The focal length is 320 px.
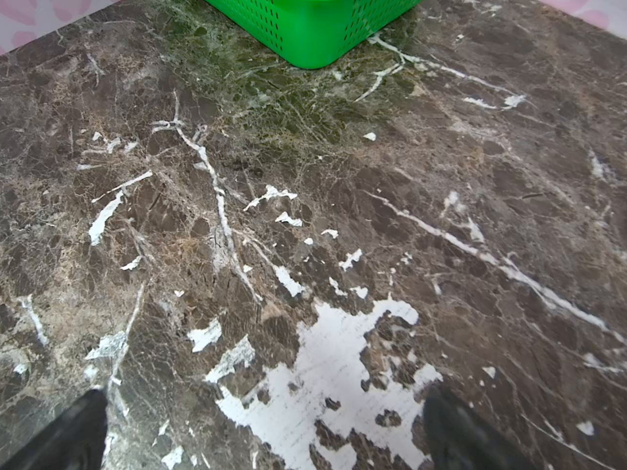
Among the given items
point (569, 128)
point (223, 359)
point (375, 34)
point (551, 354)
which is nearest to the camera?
point (223, 359)

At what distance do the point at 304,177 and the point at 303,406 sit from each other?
6.38 inches

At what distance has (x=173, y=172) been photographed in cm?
27.2

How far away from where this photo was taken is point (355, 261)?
0.249m

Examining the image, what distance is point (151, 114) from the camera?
11.81 inches

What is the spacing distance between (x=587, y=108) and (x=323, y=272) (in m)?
0.288

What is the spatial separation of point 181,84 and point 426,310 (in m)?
0.302

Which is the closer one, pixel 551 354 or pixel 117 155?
pixel 551 354

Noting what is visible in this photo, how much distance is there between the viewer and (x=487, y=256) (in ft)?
0.850

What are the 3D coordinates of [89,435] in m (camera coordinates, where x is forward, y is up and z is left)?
(0.079, -0.049, 0.059)

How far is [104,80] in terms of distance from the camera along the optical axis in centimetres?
31.7

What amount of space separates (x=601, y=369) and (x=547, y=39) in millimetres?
314

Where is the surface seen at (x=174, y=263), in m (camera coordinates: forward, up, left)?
(0.236, -0.020, 0.107)

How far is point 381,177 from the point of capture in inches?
11.19

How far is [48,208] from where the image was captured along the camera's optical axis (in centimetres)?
24.8

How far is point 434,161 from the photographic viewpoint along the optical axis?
29.5cm

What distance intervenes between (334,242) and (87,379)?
193 mm

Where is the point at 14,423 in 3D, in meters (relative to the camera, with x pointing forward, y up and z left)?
(0.183, -0.112, 0.188)

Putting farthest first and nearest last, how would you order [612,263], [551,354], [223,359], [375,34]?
[375,34] → [612,263] → [551,354] → [223,359]

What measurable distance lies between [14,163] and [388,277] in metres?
0.346

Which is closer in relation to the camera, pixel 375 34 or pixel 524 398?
pixel 524 398

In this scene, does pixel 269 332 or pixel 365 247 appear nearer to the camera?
pixel 269 332

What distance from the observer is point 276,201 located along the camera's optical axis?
0.267 metres
